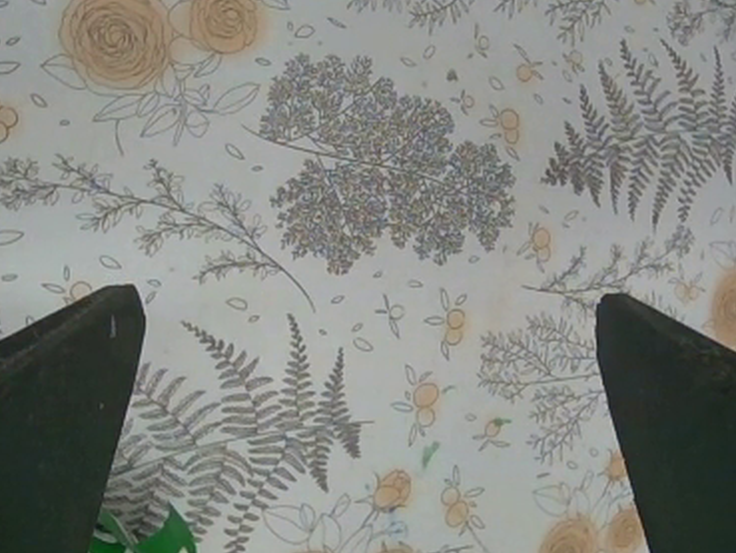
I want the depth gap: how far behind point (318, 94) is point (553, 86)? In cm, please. ~5.7 cm
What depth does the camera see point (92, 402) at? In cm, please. ~12.7 cm
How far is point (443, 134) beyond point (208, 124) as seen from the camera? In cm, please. ~5.0 cm
